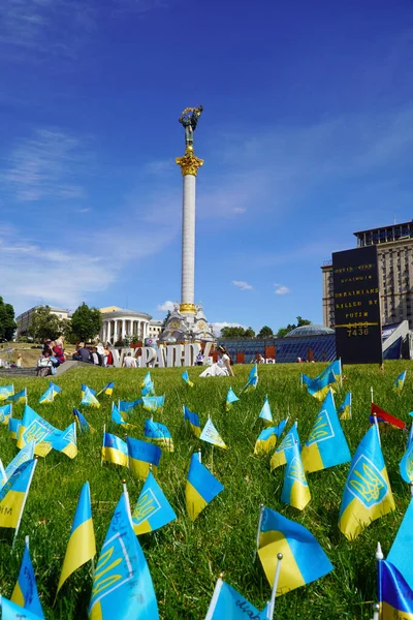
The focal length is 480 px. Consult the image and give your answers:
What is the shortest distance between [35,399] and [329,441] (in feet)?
19.8

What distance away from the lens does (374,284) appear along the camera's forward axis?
36.6ft

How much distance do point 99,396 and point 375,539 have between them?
6.06 metres

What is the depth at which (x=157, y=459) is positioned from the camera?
119 inches

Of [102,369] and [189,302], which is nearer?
[102,369]

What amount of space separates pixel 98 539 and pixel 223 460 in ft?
5.07

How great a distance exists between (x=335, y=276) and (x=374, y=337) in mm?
1771

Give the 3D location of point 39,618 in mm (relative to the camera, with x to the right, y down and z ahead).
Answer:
(-459, 849, 1312)

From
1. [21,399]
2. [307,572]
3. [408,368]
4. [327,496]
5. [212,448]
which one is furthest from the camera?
[408,368]

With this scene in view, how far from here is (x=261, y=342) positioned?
180 ft

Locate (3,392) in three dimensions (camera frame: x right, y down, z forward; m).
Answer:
(-3.27, 1.32, 7.67)

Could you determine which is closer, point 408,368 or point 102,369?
point 408,368

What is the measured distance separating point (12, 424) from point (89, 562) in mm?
2741

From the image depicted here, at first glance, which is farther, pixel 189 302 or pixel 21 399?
pixel 189 302

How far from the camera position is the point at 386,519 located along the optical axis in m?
2.56

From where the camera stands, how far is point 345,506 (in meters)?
2.39

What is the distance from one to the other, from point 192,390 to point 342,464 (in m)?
4.62

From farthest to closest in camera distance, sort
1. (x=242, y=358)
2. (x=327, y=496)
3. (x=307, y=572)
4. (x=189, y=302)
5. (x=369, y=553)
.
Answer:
(x=189, y=302), (x=242, y=358), (x=327, y=496), (x=369, y=553), (x=307, y=572)

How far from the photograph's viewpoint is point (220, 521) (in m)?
2.66

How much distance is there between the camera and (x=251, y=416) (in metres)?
5.20

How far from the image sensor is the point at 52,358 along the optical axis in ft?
56.3

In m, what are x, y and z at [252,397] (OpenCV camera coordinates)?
(0.64, 1.22, 6.66)

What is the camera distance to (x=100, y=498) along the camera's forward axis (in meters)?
3.00
